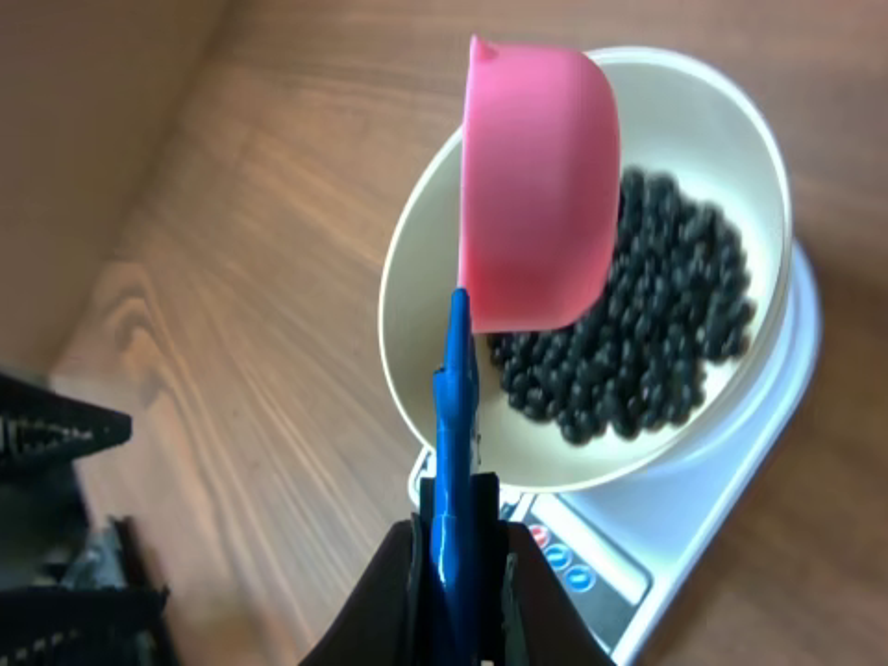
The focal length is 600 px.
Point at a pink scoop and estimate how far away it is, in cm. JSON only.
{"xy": [541, 167], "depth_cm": 13.4}
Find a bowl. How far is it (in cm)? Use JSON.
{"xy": [694, 126], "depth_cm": 22.4}
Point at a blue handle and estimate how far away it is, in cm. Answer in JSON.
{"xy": [456, 380], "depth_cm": 9.5}
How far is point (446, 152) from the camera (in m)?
0.273
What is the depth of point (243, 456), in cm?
49.7
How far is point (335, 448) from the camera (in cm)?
42.4
